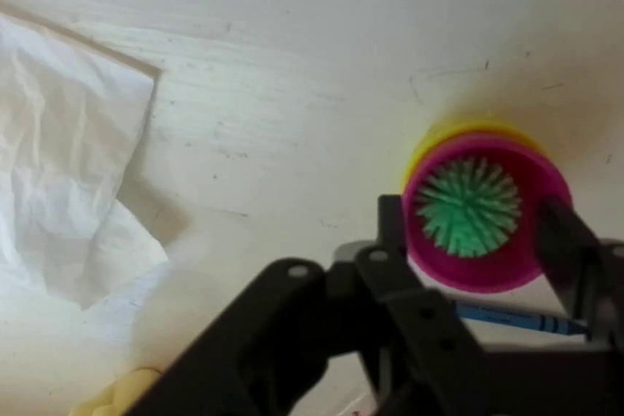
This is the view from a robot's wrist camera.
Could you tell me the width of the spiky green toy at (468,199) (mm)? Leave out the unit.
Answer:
36
